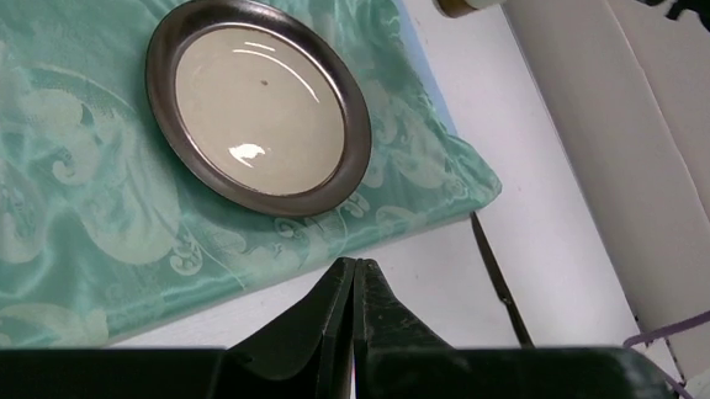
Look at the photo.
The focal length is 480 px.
I need to know which of the cloth at pixel (101, 240) and the plate is farther from the camera.
1) the plate
2) the cloth
1
Can I get the width of the plate?
1) 22.0 centimeters
2) 14.6 centimeters
1
distance the plate at pixel (258, 105) and the cloth at pixel (101, 240)
1) 5.5 centimeters
2) 3.0 centimeters
3) 10.2 centimeters
4) 18.7 centimeters
4
